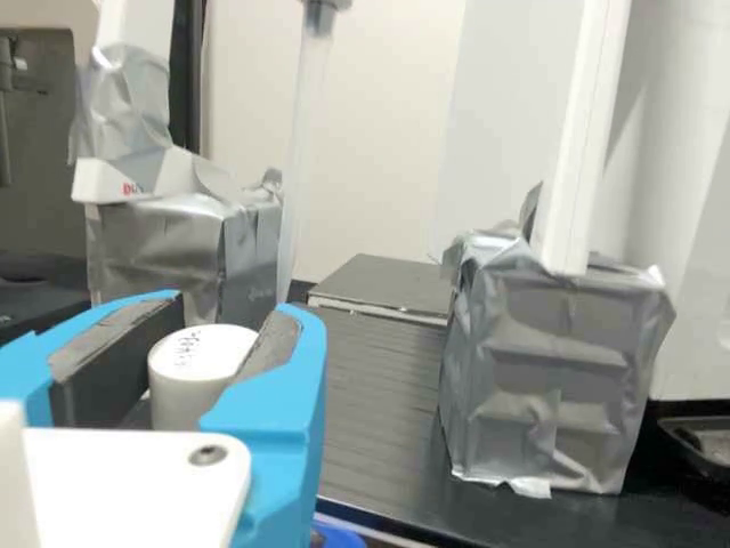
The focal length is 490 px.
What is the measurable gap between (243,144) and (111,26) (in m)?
0.682

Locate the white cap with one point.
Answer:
[192,383]

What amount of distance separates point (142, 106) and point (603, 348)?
0.292 metres

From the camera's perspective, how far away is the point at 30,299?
37.7 cm

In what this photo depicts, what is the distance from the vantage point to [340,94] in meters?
0.903

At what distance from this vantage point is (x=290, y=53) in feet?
2.961

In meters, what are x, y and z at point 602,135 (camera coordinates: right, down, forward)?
(0.104, -0.062, 0.225)

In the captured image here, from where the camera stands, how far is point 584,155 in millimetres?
226

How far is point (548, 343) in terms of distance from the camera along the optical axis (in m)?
0.240

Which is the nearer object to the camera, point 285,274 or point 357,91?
point 285,274

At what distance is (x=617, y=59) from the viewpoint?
0.731 feet

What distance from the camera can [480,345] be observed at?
24.1cm

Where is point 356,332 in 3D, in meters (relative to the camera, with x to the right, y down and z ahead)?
(-0.011, 0.052, 0.431)

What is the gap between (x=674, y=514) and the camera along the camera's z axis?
0.800 feet

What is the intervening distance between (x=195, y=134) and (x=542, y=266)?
33.06 inches

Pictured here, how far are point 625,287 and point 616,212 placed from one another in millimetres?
89

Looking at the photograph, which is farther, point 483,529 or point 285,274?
point 285,274

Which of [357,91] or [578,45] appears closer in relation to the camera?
[578,45]
